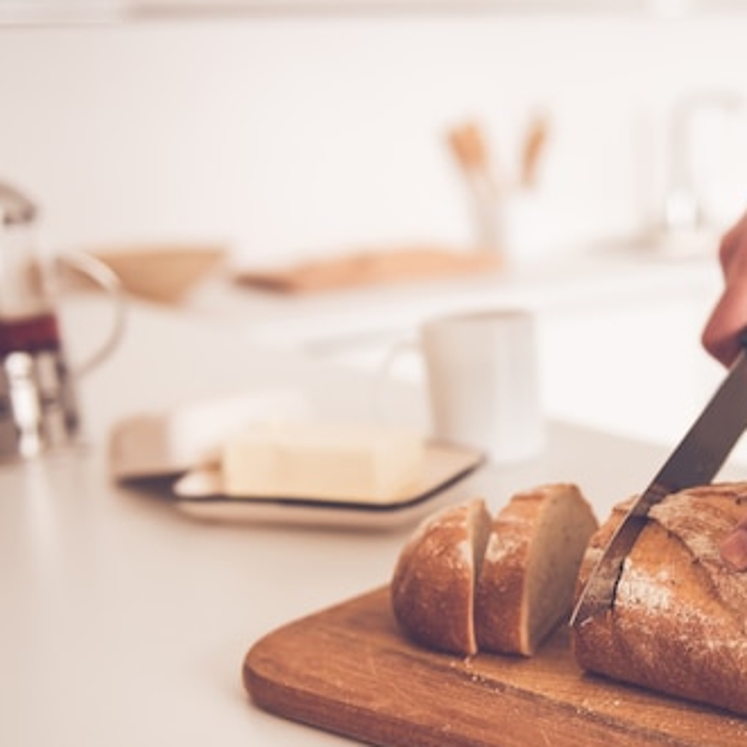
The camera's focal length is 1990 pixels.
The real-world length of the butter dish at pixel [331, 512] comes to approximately 16.2 centimeters.
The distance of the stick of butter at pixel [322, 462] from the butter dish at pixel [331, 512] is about 2.7 centimeters.
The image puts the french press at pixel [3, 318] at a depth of 121.9 centimeters.
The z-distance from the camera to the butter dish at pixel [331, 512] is 104.0 centimeters.
